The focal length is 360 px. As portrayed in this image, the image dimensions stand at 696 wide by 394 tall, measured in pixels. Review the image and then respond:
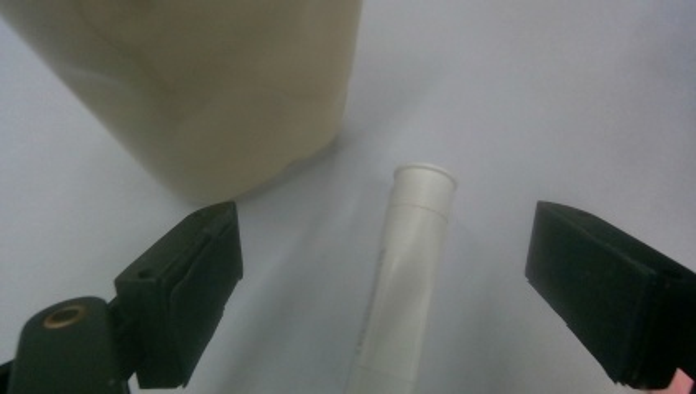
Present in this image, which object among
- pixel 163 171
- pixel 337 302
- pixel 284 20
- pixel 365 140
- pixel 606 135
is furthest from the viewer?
pixel 606 135

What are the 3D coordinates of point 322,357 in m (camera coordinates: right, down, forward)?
(-0.009, 0.058, 0.128)

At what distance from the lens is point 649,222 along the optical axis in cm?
16.9

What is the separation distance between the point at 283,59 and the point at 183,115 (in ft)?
0.09

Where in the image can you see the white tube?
[411, 271]

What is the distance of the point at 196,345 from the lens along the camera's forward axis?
7.1 cm

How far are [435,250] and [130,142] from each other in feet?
0.36

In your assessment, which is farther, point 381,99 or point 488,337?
point 381,99

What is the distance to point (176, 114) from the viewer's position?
0.09 meters

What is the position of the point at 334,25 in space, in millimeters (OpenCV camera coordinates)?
(-3, -46, 95)

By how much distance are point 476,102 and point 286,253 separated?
12.4 cm

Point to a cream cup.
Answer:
(204, 81)

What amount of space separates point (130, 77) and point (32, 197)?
0.10 meters

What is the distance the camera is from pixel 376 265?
0.14 meters

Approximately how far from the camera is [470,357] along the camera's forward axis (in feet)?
0.44

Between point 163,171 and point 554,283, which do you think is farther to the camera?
point 163,171

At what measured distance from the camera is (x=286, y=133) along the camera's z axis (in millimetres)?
123

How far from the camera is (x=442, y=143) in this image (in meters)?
0.17

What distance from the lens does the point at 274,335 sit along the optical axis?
12.9cm
